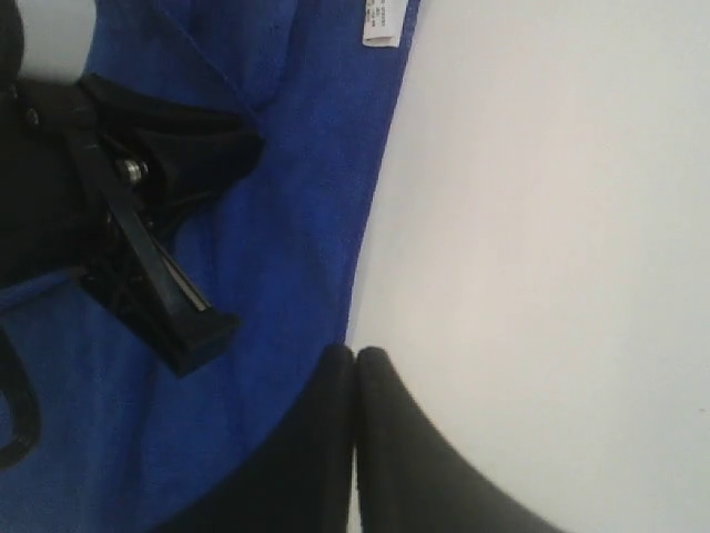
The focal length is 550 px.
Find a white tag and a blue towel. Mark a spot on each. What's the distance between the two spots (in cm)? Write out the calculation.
White tag: at (381, 30), depth ≈ 25.7 cm
Blue towel: at (139, 441), depth ≈ 25.3 cm
Offset across the image ≈ 22.0 cm
Depth offset = 25.7 − 25.3 = 0.4 cm
Straight-line distance = √(offset across the image² + depth offset²) = √(22.0² + 0.4²) = 22.0 cm
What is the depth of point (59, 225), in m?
0.16
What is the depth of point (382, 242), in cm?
24.1
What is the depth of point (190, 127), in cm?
23.0
